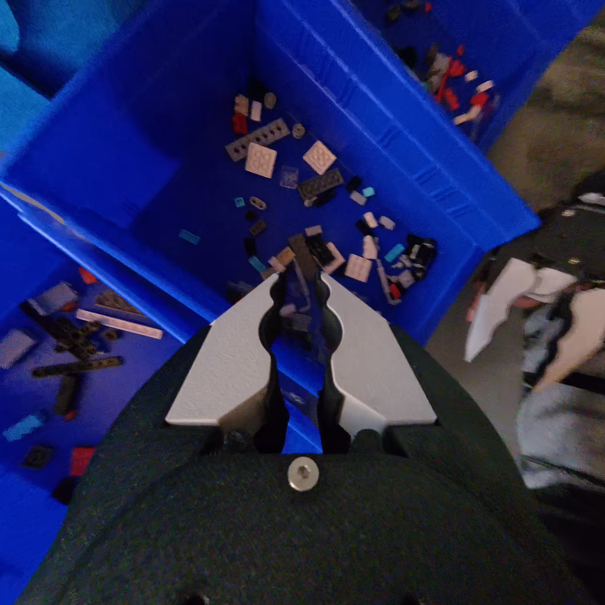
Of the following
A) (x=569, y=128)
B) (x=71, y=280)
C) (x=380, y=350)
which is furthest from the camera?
(x=569, y=128)

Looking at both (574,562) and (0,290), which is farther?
(574,562)

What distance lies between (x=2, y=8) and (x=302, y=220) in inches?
7.93

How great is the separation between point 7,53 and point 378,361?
0.712ft

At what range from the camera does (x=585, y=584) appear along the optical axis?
0.961 feet

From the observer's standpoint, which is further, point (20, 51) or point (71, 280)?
point (71, 280)

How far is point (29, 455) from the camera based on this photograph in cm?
20.8

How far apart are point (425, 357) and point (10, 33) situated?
21.8cm

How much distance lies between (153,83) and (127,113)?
2.5 centimetres

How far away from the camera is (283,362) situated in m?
0.165

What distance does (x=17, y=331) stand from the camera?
201 millimetres

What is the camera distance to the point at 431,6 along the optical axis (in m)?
0.283

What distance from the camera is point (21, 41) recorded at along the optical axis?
12.1 cm

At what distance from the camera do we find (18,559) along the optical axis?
17.6 centimetres

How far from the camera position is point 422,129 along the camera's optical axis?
0.191m

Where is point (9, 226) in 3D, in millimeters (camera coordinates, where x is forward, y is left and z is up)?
(155, 179, 46)

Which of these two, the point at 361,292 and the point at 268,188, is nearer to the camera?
the point at 268,188

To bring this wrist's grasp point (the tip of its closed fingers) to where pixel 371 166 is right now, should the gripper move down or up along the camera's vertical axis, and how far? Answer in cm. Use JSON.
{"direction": "up", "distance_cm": 11.6}

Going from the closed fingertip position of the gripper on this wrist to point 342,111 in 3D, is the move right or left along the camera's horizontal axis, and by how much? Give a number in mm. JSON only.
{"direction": "right", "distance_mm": 34}

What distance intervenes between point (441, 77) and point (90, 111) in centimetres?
34.1

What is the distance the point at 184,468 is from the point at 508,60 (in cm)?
46.1

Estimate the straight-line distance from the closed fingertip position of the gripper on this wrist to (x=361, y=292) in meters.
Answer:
0.141

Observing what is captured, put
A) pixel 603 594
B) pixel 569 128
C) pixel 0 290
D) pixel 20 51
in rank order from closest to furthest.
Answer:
1. pixel 20 51
2. pixel 0 290
3. pixel 603 594
4. pixel 569 128

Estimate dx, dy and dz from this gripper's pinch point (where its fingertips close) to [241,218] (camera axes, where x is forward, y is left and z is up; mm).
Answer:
(94, 60, 65)

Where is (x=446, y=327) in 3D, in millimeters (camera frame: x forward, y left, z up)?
(308, -175, -30)

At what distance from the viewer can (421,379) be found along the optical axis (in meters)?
0.074

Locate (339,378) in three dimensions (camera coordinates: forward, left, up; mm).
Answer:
(74, -11, -22)
